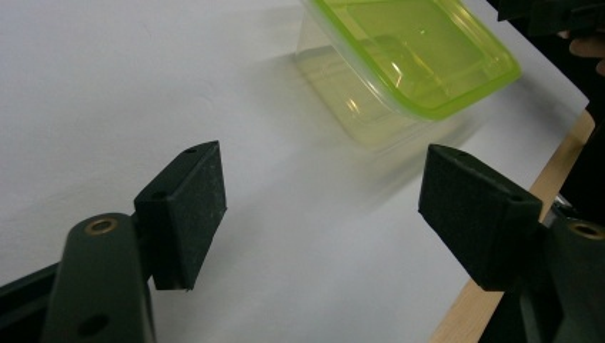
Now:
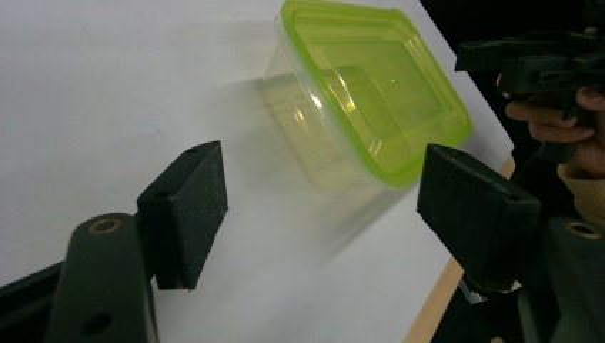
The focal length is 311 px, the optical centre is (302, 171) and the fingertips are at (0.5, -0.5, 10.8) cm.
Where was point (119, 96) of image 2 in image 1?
[175, 74]
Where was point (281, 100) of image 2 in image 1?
[316, 69]
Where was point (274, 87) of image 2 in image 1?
[308, 59]
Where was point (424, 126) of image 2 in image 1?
[463, 73]
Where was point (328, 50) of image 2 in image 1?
[353, 12]
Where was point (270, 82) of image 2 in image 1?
[303, 54]
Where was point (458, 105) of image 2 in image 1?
[500, 49]
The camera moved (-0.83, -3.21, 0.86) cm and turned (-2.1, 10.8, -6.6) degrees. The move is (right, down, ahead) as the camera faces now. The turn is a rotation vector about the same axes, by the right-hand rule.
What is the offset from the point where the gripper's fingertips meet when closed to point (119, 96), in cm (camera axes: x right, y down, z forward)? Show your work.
In image 1: (175, 74)
Lens distortion: small
Corrected for the turn = (175, 74) rotated by (2.1, -10.8, 6.6) degrees = (112, 32)
Shift in y = 32 − 96 = -64 px
Pixels from centre = 32 − 171 = -139 px
Depth = (focal length × move down − pixels from centre × move ahead) ÷ shift = (311 × (-3.21) − (-139) × 0.86) ÷ (-64) = (-998.31 − (-119.54)) ÷ (-64) = -878.77 ÷ (-64) = 13.7 cm
Right of the camera ≈ -8.2 cm
Down from the camera ≈ -3.4 cm
From the fingertips = (right, down, depth) − fingertips = (-8.2, -3.4, 13.7) − (0.5, -0.5, 10.8) = (-8.7, -2.9, 2.9) cm
Is that point where the fingertips would close? no
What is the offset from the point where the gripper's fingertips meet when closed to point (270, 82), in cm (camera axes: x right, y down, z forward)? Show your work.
In image 1: (303, 54)
Lens distortion: small
Corrected for the turn = (303, 54) rotated by (2.1, -10.8, 6.6) degrees = (258, 37)
Shift in y = 37 − 82 = -45 px
Pixels from centre = 37 − 171 = -134 px
Depth = (focal length × move down − pixels from centre × move ahead) ÷ shift = (311 × (-3.21) − (-134) × 0.86) ÷ (-45) = (-998.31 − (-115.24)) ÷ (-45) = -883.07 ÷ (-45) = 19.6 cm
Right of the camera = (x − centre x) × depth ÷ focal length = (270 − 302) × 19.6 ÷ 311 = -2.0 cm
Down from the camera = (y − centre y) × depth ÷ focal length = (82 − 171) × 19.6 ÷ 311 = -5.6 cm
From the fingertips = (right, down, depth) − fingertips = (-2.0, -5.6, 19.6) − (0.5, -0.5, 10.8) = (-2.5, -5.1, 8.8) cm
Is that point where the fingertips would close? no
